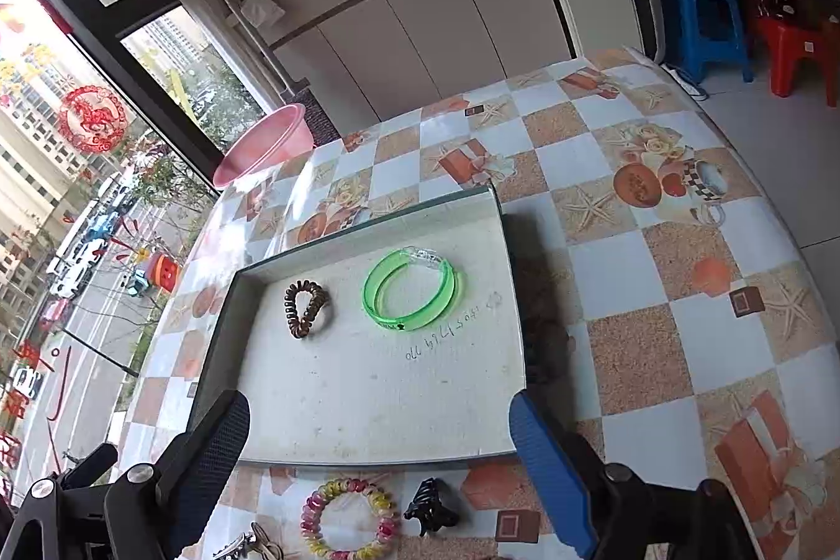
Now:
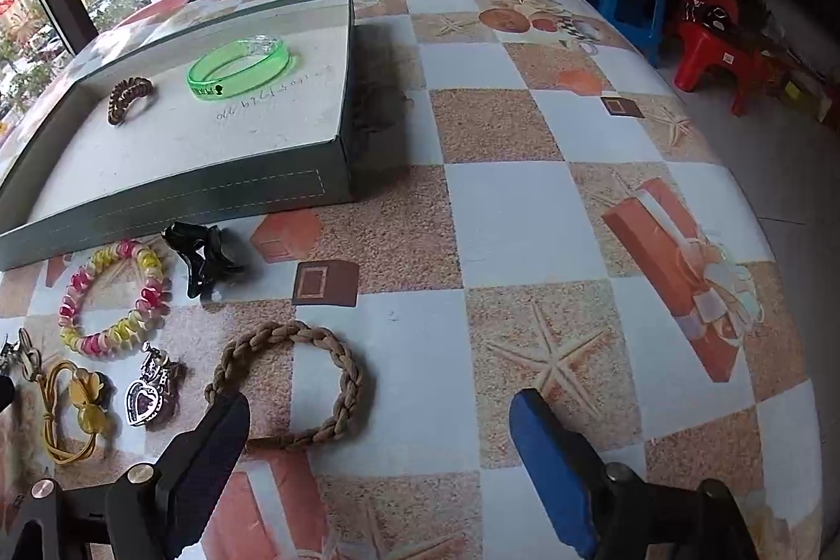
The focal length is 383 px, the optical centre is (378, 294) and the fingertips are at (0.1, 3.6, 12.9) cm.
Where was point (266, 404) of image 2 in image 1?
out of view
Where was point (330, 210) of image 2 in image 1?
[518, 467]
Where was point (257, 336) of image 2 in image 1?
out of view
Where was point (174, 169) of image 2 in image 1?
[381, 415]
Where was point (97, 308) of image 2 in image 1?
[332, 525]
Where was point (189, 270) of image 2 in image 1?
[416, 513]
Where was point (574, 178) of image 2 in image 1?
[699, 413]
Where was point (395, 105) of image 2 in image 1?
[560, 347]
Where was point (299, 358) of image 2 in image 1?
out of view
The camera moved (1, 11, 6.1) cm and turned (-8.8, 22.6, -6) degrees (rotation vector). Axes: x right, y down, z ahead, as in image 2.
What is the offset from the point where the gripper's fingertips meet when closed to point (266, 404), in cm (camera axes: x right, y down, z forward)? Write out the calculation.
Match in image 1: out of view, so can't triangulate
Estimated depth ≈ 12.9 cm
Right of the camera ≈ -4.0 cm
Down from the camera ≈ 3.9 cm
From the fingertips = (right, down, depth) − fingertips = (-4.0, 3.9, 12.9) − (0.1, 3.6, 12.9) = (-4.1, 0.3, 0.0) cm
If I closed now, would that point be between the fingertips? maybe
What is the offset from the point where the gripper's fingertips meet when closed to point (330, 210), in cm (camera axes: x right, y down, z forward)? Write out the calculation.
Match in image 1: (518, 467)
Lens distortion: too large to triangulate
Estimated depth ≈ 16.5 cm
Right of the camera = (x − centre x) × depth ÷ focal length = (330 − 378) × 16.5 ÷ 383 = -2.1 cm
Down from the camera = (y − centre y) × depth ÷ focal length = (210 − 294) × 16.5 ÷ 383 = -3.6 cm
From the fingertips = (right, down, depth) − fingertips = (-2.1, -3.6, 16.5) − (0.1, 3.6, 12.9) = (-2.2, -7.2, 3.6) cm
If I closed now, would that point be between the fingertips? no
